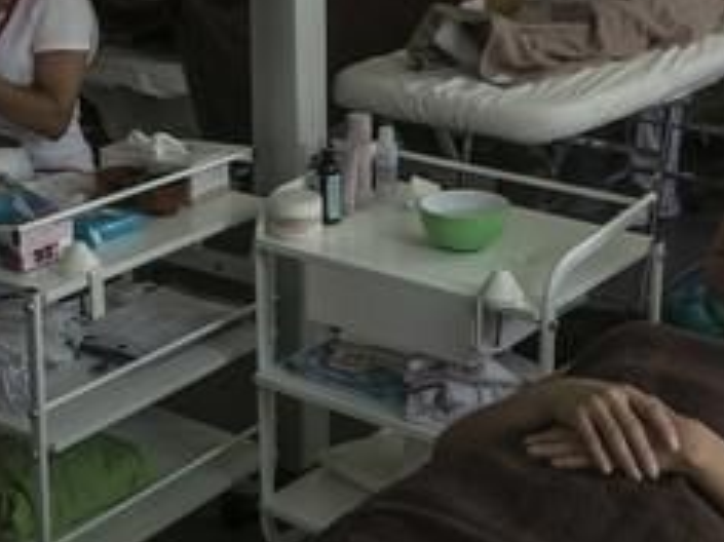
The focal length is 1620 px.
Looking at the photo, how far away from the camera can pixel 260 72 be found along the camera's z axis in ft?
9.46

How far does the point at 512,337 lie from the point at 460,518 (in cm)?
83

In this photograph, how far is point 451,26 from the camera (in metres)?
3.68

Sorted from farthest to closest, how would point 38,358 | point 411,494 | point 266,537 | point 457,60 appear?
point 457,60, point 266,537, point 38,358, point 411,494

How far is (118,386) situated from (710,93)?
9.90 ft

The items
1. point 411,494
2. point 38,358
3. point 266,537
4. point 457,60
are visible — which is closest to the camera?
point 411,494

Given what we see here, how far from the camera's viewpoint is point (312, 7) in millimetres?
2850

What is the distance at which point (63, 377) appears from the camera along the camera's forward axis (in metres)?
2.50

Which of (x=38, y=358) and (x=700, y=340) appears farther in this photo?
(x=38, y=358)

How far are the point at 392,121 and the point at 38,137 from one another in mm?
966

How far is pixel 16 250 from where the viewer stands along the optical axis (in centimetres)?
235

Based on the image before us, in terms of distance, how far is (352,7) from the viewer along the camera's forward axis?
439cm

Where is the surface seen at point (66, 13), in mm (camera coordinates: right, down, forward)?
(-550, -480, 3015)

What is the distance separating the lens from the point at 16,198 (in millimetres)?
2566

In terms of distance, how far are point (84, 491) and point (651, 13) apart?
1.92 metres

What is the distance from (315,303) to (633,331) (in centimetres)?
82

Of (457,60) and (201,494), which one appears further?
(457,60)

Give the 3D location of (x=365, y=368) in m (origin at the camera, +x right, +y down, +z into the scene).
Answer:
(0.01, 0.15, 2.58)

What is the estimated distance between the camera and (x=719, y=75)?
12.8 feet

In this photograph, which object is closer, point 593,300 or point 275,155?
point 275,155

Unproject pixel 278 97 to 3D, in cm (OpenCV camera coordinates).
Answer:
(-15, -31, 288)

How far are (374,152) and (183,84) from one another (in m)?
1.73

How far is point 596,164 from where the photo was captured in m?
4.79
